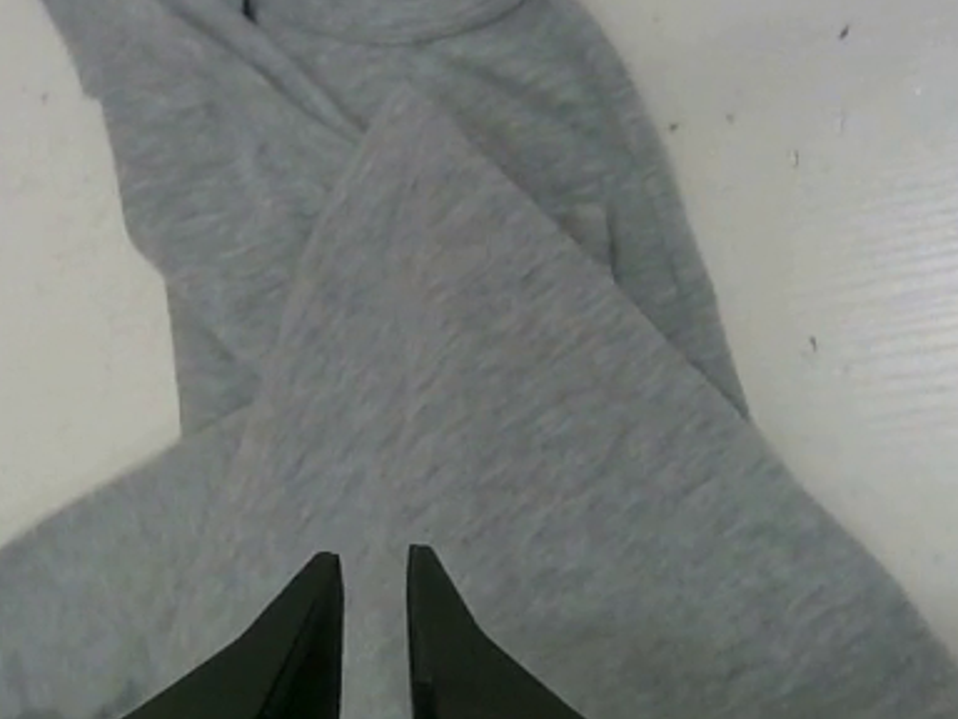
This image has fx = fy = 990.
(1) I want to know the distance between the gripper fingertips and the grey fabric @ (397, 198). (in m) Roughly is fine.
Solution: 0.16 meters.
